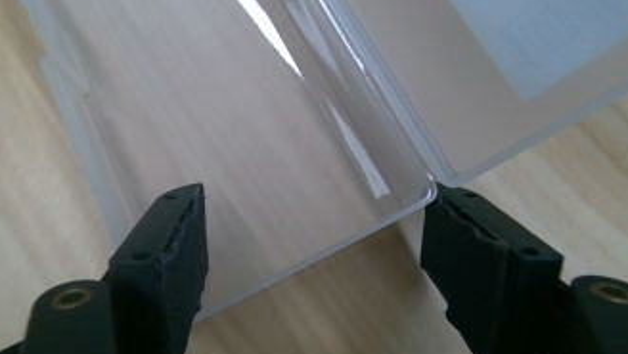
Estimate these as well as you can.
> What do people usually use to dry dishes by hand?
A tea towel
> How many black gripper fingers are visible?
There are two black gripper fingers.
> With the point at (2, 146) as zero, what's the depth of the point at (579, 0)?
The point at (579, 0) is 3.6 cm farther back.
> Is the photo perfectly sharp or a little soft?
A little soft
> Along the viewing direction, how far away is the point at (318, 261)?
Estimated at 10.9 cm.
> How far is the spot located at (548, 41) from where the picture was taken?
Around 13.8 cm.
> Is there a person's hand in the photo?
No, there isn't.
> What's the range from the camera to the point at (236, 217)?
Its depth is about 11.0 cm.
